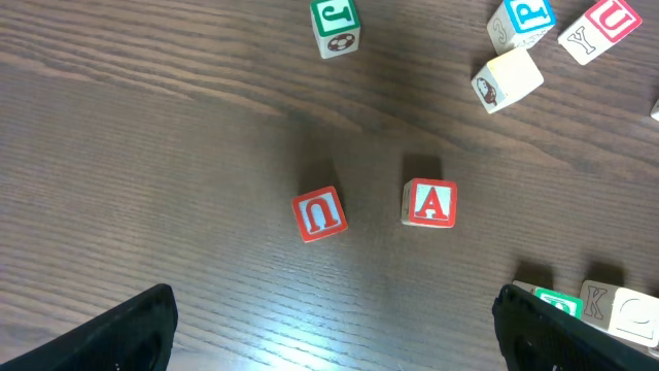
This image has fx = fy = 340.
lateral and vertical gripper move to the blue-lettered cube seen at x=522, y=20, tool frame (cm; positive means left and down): (-13.4, -7.4)
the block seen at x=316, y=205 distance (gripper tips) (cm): 12.5
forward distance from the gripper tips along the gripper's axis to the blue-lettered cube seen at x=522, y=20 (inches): 7.5
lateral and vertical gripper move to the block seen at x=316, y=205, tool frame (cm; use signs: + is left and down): (0.9, 3.5)
